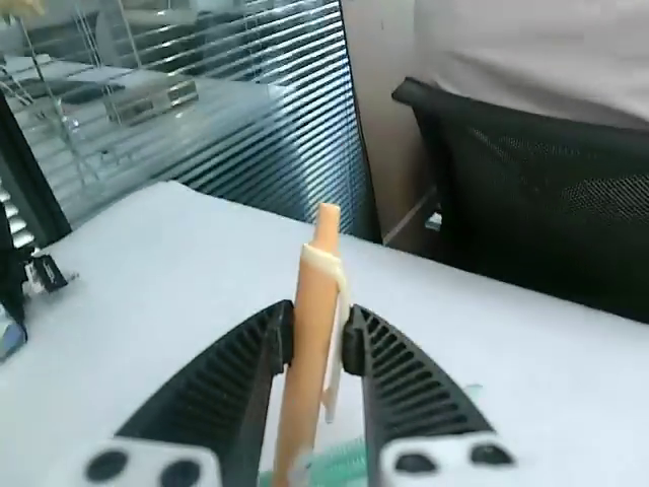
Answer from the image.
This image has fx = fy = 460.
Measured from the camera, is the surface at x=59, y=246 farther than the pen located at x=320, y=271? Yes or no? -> yes
